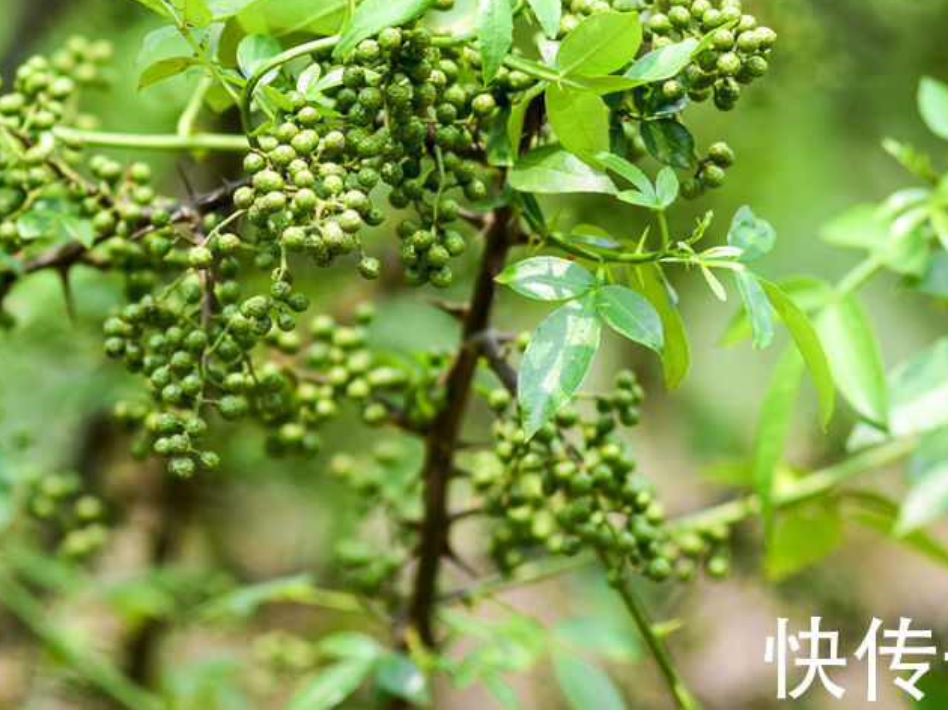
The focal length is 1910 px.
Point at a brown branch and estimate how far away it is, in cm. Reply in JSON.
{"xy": [453, 427], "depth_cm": 43.2}
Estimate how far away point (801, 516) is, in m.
0.567
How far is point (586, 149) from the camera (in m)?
0.378
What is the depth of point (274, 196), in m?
0.358
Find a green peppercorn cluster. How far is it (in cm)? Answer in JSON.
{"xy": [578, 491], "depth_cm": 41.1}
